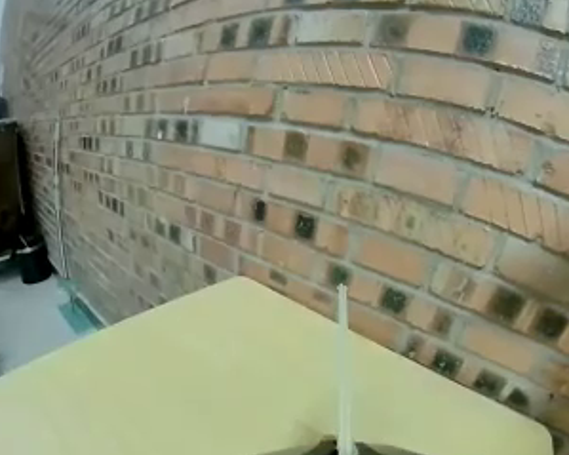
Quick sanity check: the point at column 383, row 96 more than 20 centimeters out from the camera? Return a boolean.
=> True
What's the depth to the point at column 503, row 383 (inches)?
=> The depth is 11.5 inches.
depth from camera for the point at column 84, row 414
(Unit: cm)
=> The point at column 84, row 414 sits about 23.7 centimeters away.
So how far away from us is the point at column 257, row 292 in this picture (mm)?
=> 521 millimeters or so.
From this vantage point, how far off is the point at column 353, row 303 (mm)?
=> Roughly 436 millimeters.
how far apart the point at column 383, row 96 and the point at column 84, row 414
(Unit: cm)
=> roughly 51.1 centimeters
